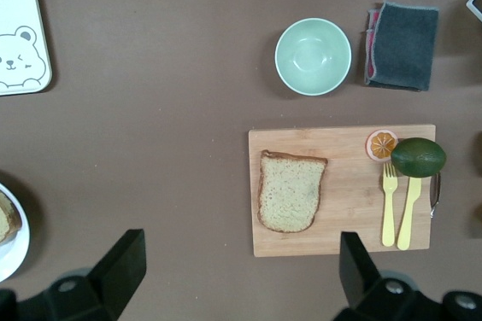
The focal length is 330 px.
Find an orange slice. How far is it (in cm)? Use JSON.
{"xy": [382, 141], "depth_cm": 57.7}
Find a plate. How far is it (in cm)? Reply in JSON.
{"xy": [8, 254], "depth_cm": 58.8}
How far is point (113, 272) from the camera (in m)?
0.117
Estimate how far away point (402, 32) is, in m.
0.547
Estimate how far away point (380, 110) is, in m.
0.585
